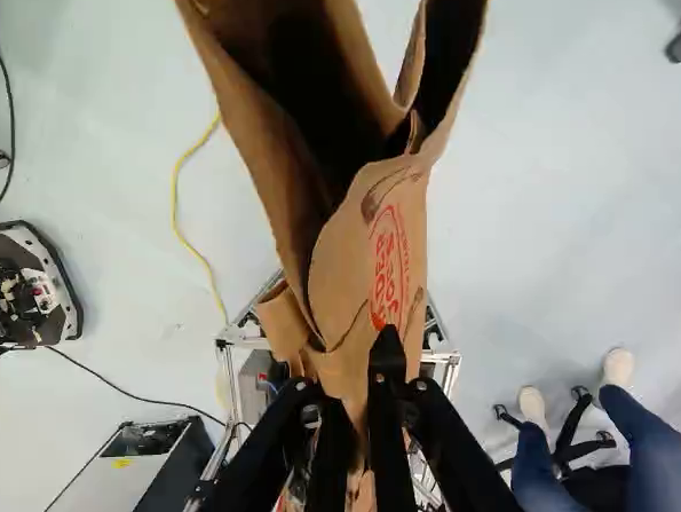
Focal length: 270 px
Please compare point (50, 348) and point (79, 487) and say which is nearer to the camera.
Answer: Point (79, 487).
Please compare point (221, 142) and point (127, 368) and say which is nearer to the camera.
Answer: Point (221, 142).
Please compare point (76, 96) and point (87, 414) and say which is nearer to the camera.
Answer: Point (76, 96).
